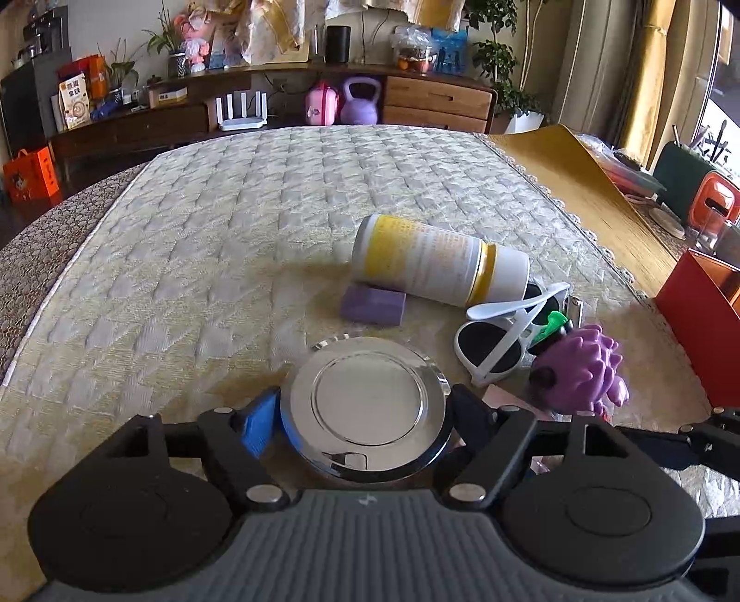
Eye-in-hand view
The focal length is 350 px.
If they were exactly equal in size, which would fill less of the frame: the round metal lid or the jar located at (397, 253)?

the jar

If the purple spiky toy is handed over to where the jar sits, which way does it travel in the image, left or right?

left

A puck slides from the purple spiky toy horizontally toward the left border of the image. Will it go over the image's central vertical line?

yes

